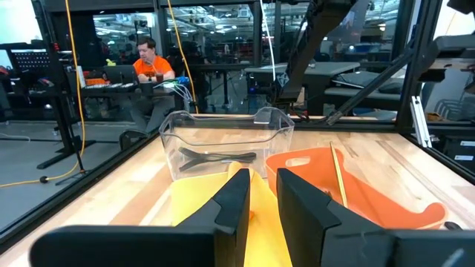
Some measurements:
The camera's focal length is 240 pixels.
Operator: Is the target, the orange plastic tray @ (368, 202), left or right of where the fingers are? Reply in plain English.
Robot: To line up with the orange plastic tray @ (368, 202), the gripper must shift right.
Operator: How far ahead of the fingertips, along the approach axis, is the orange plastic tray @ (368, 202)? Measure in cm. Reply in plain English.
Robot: Along where the gripper points, the separation between its tips and the orange plastic tray @ (368, 202) is 19.8 centimeters.
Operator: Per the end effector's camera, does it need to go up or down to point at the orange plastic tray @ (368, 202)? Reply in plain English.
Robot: Seen from the hand camera, aiming at the orange plastic tray @ (368, 202) calls for a shift down.
